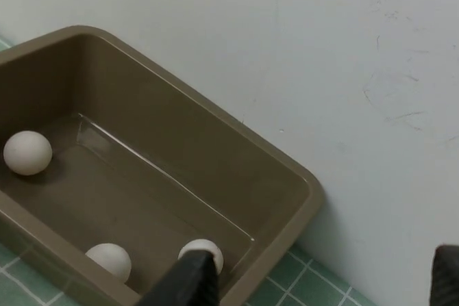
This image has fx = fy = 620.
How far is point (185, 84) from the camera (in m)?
0.623
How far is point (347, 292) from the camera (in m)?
0.635
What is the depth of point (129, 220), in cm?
59.5
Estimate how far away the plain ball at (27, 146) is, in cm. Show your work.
Real span ≈ 4.2 cm
Edges: (27, 131), (27, 175)
Apparent span = 175 - 131 = 44 px
Depth = focal length · real span / apparent span = 620 · 4.2 / 44 = 59.2 cm
